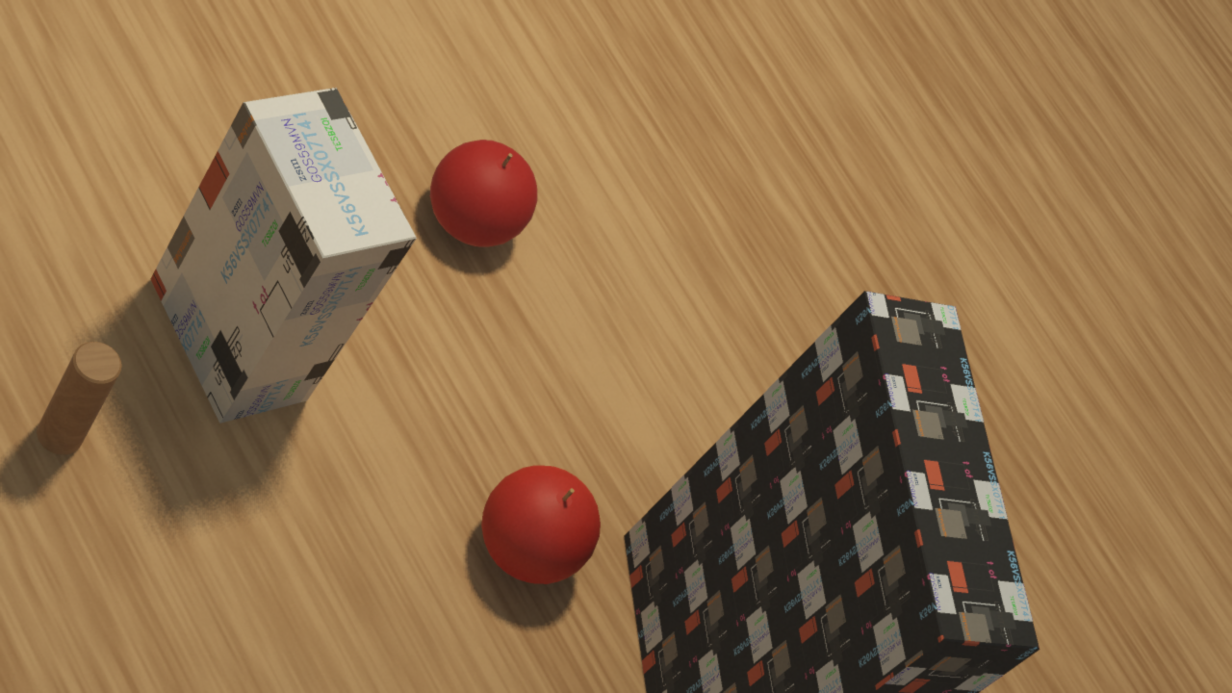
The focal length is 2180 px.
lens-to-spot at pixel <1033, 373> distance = 151.9cm
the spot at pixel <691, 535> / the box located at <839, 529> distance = 15.2cm
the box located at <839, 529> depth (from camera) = 107.4cm
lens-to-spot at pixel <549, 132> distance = 143.1cm
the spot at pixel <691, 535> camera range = 120.9cm
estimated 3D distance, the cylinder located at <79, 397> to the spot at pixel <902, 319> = 41.6cm
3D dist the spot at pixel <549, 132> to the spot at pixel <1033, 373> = 38.1cm
